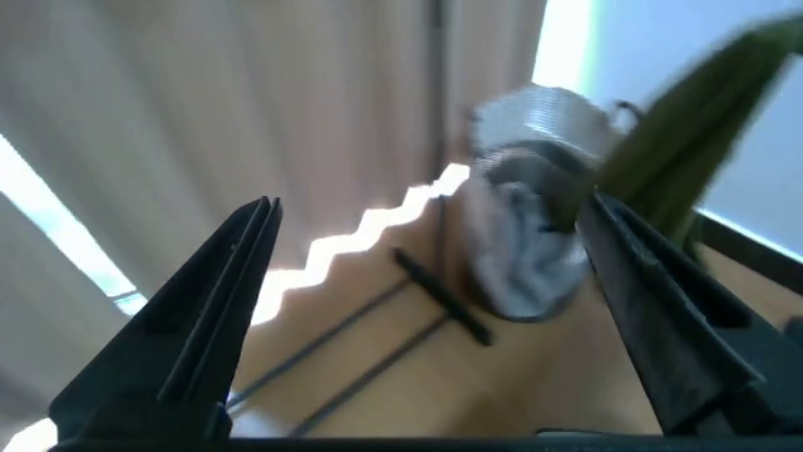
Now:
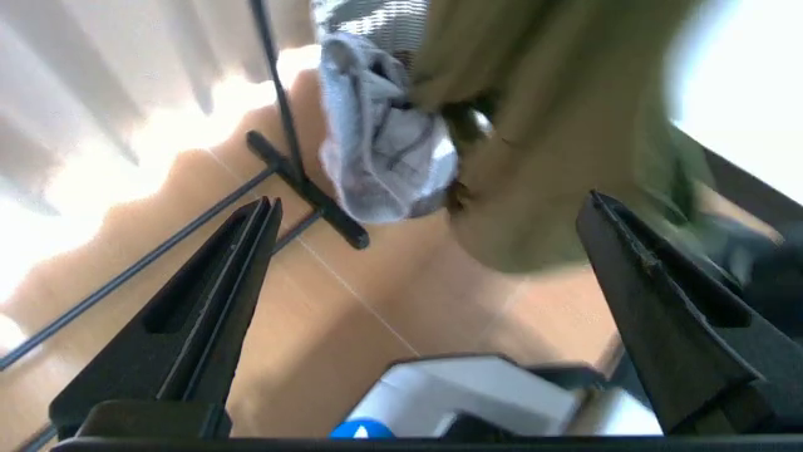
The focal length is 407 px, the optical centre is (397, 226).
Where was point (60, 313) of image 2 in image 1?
[254, 380]
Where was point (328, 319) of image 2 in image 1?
[460, 405]
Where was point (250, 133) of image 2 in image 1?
[394, 249]
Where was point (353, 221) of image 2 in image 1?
[479, 324]
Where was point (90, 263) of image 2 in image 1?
[276, 343]
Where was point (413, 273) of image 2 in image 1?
[532, 370]
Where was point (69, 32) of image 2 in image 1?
[303, 181]
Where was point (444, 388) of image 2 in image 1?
out of view
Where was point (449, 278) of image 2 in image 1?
[566, 377]
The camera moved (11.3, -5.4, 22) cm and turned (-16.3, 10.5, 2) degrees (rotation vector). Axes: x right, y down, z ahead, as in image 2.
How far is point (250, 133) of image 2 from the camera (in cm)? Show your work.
Match in image 1: (394, 249)
Lens distortion: small
Without the rotation = (394, 249) rotated by (16.3, -10.5, -2) degrees = (316, 132)
Parallax in x = 316 - 250 = 66 px
Pixels from centre = 316 - 397 = -81 px
Depth = (focal length * move right - pixels from centre * move ahead) / parallax = (407 * 11.3 - (-81) * 22) / 66 = (4599.1 - (-1782)) / 66 = 6381.1 / 66 = 96.7 cm
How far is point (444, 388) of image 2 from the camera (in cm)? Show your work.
Match in image 1: out of view, so can't triangulate
Depth by eye ≈ 53.2 cm
